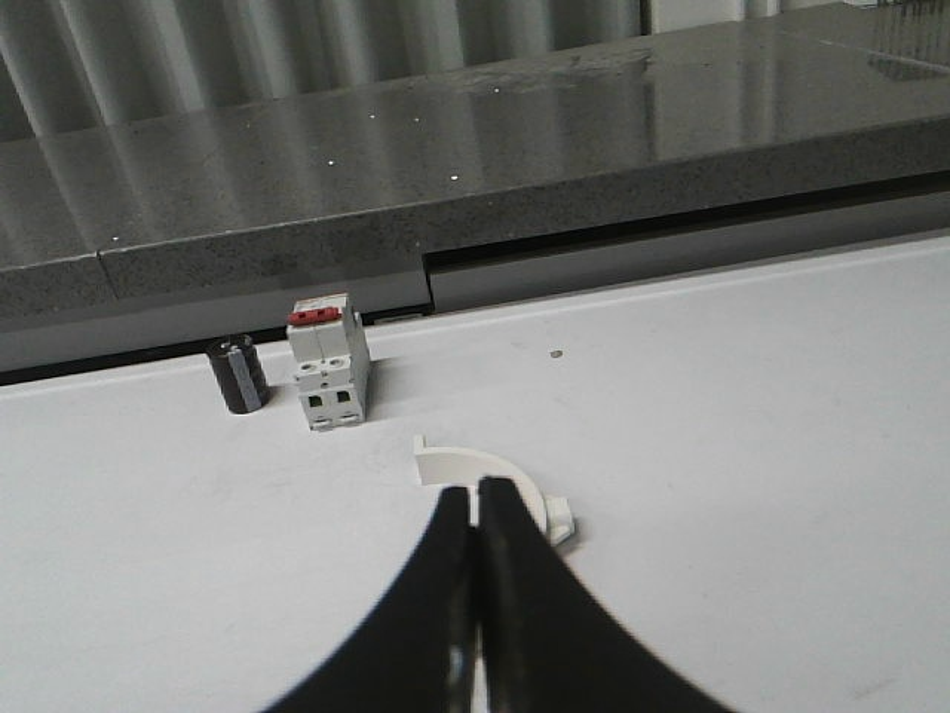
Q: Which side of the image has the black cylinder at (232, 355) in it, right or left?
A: left
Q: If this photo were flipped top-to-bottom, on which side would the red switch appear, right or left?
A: left
